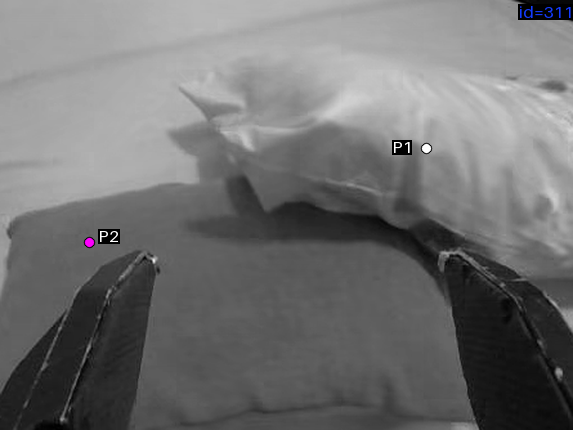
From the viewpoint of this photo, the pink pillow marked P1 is 39 centimeters away.
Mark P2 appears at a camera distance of 44 centimeters.
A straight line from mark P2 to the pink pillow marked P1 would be 28 centimeters long.
